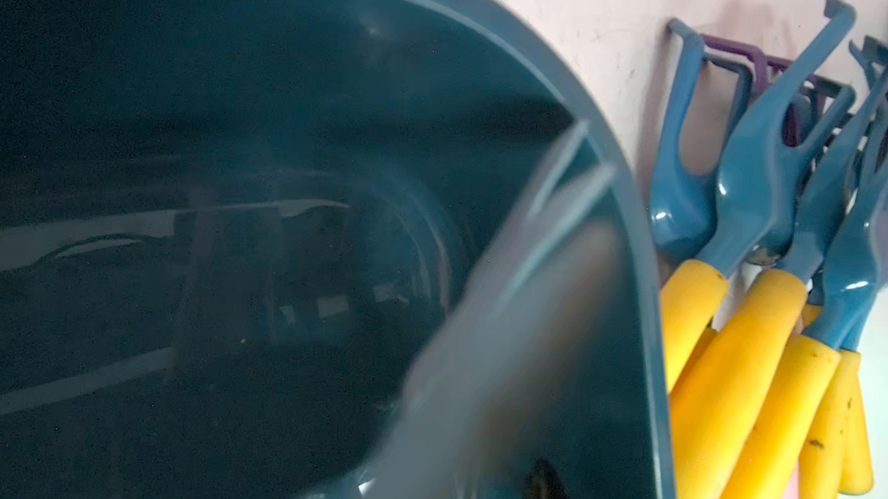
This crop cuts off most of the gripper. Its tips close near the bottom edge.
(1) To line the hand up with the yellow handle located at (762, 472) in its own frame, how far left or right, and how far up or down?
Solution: right by 0.111 m, down by 0.058 m
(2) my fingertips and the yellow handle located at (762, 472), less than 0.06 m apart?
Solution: no
